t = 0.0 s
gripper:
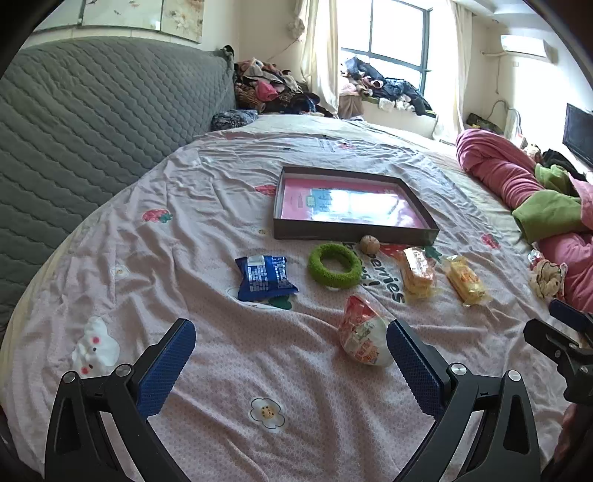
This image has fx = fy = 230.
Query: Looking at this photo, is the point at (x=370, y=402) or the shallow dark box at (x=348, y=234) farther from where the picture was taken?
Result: the shallow dark box at (x=348, y=234)
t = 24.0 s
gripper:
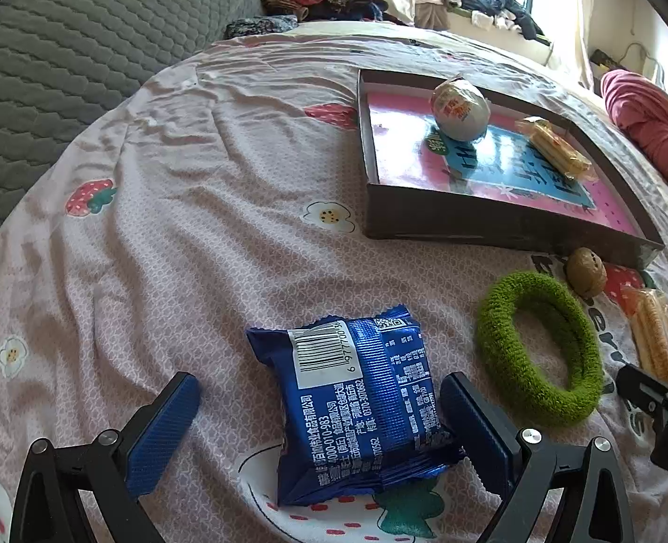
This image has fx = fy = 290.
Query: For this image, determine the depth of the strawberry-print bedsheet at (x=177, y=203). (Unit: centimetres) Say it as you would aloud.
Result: eighteen centimetres
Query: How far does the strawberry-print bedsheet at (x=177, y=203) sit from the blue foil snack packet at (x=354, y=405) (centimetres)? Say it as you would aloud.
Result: eighteen centimetres
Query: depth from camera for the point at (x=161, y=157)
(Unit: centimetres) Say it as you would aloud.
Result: twenty-three centimetres
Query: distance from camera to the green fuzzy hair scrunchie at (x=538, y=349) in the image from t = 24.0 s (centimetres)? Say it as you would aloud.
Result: twelve centimetres
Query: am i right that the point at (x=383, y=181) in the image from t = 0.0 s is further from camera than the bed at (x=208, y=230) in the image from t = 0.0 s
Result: yes
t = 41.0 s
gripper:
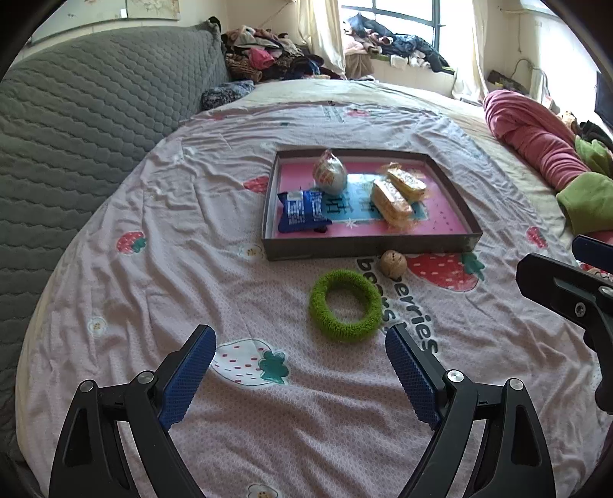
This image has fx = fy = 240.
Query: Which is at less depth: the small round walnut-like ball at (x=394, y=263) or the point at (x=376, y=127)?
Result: the small round walnut-like ball at (x=394, y=263)
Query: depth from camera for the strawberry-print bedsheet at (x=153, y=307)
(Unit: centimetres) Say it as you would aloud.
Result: twenty-five centimetres
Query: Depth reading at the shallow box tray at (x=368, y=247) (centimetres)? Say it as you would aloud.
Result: twenty-nine centimetres
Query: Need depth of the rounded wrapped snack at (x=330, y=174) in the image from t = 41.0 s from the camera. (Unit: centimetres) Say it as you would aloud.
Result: thirty-four centimetres
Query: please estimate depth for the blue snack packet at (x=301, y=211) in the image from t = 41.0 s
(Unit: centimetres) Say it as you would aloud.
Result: thirty-two centimetres
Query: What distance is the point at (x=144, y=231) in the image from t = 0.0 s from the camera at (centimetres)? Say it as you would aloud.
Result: thirty-five centimetres
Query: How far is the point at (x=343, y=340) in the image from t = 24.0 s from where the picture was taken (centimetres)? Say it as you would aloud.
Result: ten centimetres
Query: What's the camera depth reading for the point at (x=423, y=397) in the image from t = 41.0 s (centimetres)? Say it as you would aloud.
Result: seven centimetres
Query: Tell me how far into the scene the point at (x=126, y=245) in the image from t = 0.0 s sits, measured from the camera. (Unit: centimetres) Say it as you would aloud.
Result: thirty-three centimetres
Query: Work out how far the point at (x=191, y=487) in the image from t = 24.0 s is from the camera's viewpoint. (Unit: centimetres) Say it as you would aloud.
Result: eight centimetres
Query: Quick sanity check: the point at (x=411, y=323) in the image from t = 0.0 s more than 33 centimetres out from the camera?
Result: no
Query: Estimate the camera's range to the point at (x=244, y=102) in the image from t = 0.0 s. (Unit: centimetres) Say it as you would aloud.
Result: one hundred fifty-three centimetres
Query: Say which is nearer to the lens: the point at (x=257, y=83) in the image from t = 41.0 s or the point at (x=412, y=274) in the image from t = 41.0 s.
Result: the point at (x=412, y=274) in the image from t = 41.0 s
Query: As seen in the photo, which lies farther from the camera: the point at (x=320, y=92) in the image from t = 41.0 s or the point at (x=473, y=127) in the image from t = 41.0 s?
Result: the point at (x=320, y=92) in the image from t = 41.0 s
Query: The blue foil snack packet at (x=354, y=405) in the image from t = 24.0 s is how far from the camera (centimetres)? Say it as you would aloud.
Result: nine centimetres
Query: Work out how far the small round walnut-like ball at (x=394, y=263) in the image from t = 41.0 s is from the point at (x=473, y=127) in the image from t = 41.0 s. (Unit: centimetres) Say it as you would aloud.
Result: ninety-five centimetres
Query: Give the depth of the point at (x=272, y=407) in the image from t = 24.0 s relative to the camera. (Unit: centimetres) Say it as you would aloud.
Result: ten centimetres
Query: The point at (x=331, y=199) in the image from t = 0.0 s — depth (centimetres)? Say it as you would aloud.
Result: forty-nine centimetres
